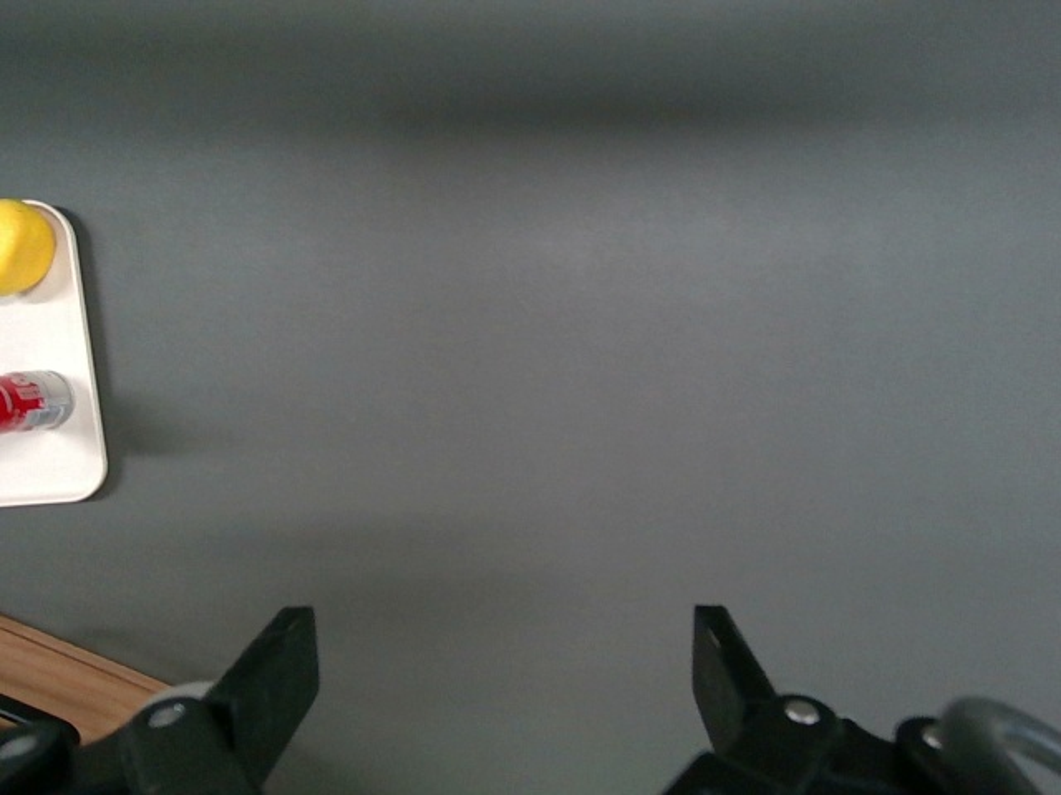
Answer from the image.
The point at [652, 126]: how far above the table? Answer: around 0.0 centimetres
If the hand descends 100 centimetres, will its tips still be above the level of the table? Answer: no
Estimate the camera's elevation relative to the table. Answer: around 57.2 centimetres
